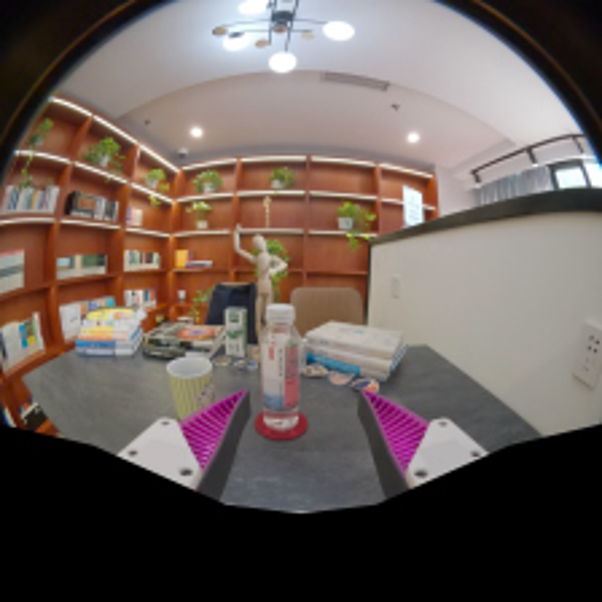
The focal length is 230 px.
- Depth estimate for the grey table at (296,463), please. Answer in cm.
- 25.4 cm
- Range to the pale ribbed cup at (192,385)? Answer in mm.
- 298 mm
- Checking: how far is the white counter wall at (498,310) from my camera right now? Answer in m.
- 0.372 m
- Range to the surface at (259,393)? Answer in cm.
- 43.1 cm
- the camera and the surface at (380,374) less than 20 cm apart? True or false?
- false
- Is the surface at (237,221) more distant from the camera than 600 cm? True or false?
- false
